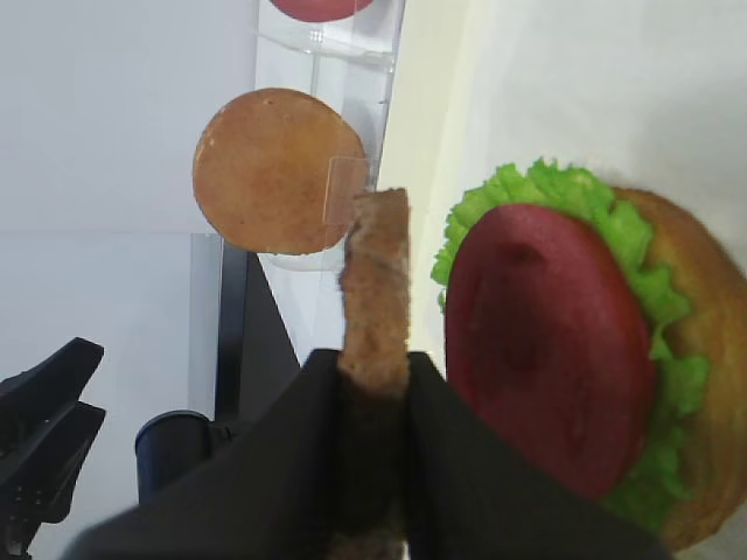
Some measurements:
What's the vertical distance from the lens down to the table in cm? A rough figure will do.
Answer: It's 12cm up.
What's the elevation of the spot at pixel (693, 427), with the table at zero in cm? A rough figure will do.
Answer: Its height is 2cm.
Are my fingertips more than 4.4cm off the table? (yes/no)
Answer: Yes.
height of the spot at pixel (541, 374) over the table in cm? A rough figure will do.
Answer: It's 3cm up.
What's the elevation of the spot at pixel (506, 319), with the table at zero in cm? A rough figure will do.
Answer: Its height is 3cm.
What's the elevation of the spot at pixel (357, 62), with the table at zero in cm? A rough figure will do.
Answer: Its height is 0cm.
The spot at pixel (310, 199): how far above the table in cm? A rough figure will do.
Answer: It's 4cm up.
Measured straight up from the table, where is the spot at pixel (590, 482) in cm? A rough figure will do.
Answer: It's 3cm up.
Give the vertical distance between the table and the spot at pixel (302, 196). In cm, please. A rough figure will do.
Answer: It's 4cm up.
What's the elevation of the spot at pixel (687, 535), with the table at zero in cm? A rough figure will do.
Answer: It's 2cm up.
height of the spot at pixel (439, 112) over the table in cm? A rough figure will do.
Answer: It's 0cm up.
